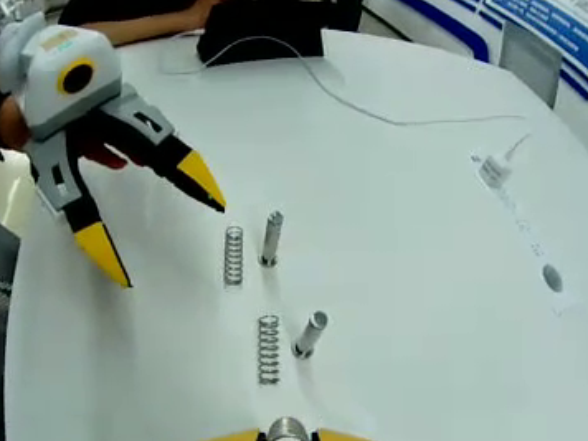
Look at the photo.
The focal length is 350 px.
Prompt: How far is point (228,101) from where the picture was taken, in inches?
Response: 18.2 in

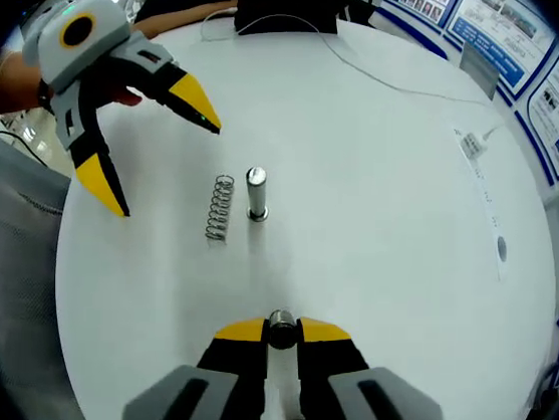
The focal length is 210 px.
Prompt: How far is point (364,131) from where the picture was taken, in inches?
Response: 8.7 in

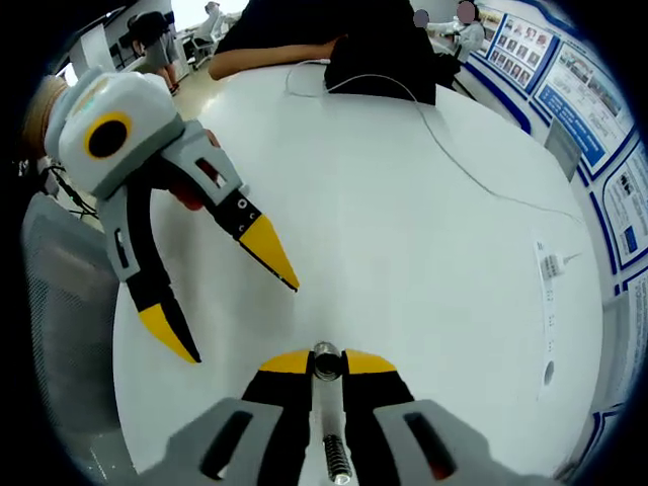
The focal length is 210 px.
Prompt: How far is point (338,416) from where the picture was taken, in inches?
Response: 5.4 in

